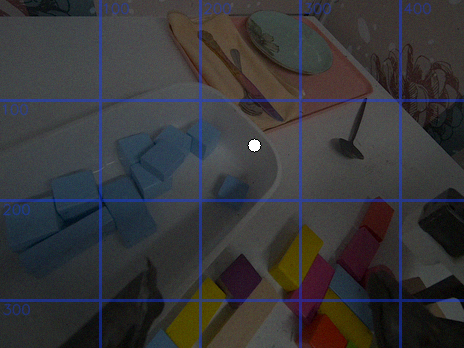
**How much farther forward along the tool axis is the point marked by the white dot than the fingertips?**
approximately 19 cm

